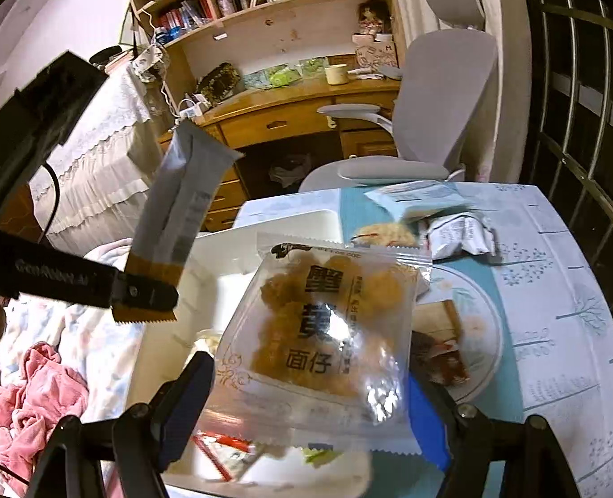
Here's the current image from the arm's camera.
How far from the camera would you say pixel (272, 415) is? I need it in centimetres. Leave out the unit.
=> 9.9
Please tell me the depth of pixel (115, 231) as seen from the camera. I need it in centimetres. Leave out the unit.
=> 142.0
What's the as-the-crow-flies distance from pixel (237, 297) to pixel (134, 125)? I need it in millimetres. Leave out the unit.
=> 1242
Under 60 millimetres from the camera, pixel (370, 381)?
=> nope
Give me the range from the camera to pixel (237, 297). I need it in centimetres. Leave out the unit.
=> 39.7
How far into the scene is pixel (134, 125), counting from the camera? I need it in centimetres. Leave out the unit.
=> 108.0
